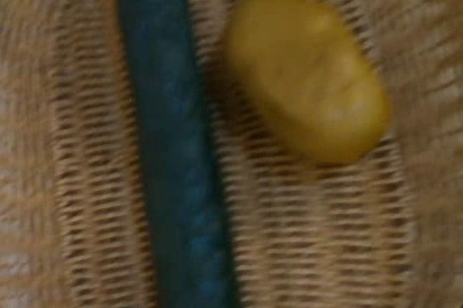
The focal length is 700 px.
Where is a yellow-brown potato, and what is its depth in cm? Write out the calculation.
Location: (294, 55)
Edge pixels: (257, 108), (357, 42)
Span in the image = sqrt((357 - 257)**2 + (108 - 42)**2) = 120 px
Physical span ~ 5.0 cm
Distance from the camera = focal length * physical span / span in the image = 700 * 5.0 / 120 = 29.2 cm
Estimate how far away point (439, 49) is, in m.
0.336
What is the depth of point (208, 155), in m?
0.312
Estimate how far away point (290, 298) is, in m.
0.336
